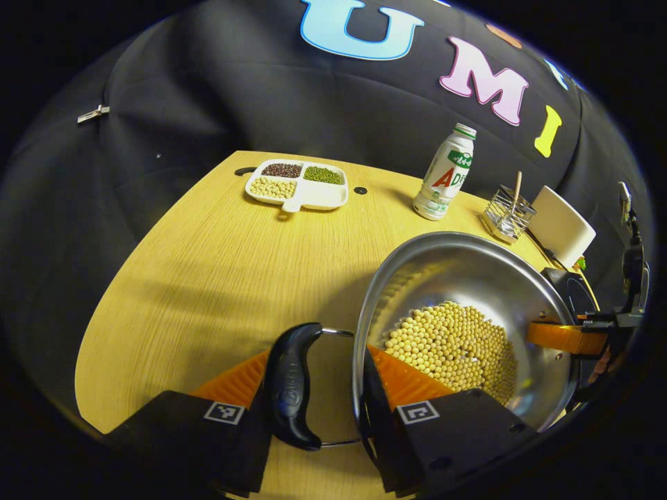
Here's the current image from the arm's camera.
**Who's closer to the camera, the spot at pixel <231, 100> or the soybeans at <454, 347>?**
the soybeans at <454, 347>

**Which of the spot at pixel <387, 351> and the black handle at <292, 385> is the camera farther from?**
the spot at pixel <387, 351>

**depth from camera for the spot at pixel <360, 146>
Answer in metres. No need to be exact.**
0.54 metres

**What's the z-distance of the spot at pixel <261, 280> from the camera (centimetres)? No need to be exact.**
20 centimetres

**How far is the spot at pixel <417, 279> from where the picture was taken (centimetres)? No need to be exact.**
20 centimetres

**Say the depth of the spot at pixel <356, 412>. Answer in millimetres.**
74 millimetres

